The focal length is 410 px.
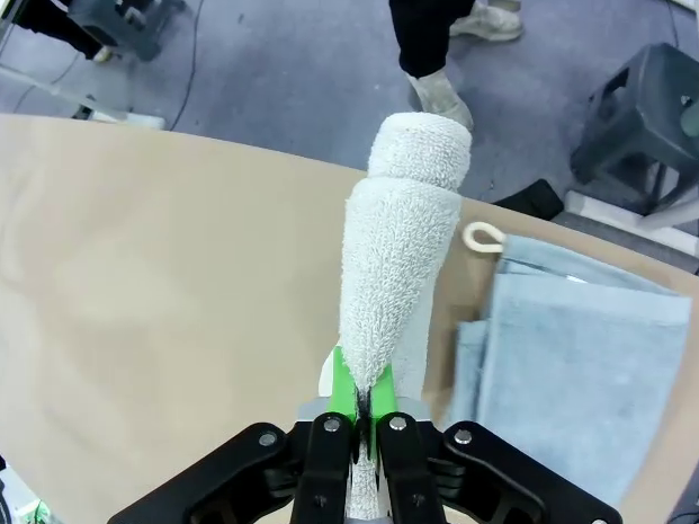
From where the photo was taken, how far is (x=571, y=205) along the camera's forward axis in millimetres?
1045

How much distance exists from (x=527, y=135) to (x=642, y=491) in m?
1.081

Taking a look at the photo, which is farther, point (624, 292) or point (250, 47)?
point (250, 47)

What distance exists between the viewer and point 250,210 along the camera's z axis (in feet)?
1.158

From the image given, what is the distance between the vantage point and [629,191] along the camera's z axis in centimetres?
93.4

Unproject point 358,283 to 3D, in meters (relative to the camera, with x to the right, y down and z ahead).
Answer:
(0.003, 0.007, 0.131)

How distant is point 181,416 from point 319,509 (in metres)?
0.347

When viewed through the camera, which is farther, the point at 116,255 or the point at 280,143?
the point at 280,143

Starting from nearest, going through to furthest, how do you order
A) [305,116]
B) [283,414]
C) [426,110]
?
[283,414] < [426,110] < [305,116]

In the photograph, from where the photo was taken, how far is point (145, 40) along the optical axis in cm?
143.1

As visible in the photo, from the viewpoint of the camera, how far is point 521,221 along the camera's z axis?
0.965 feet

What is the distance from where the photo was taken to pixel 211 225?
36.3 cm

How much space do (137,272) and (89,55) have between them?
6.321ft

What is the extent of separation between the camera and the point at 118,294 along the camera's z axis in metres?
0.391

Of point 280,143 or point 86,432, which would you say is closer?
point 86,432

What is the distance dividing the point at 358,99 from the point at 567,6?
0.840 m

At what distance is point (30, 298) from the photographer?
44.4 cm

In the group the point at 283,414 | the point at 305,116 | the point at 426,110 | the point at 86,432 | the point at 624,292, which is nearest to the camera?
the point at 624,292

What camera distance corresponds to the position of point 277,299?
1.120 ft

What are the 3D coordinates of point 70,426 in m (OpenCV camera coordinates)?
(-0.368, 0.215, 0.417)

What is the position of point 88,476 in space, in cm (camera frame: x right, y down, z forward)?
(-34.8, 28.2, 40.9)

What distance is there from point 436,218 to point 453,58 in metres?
1.281

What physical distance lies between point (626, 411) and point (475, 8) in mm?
1303
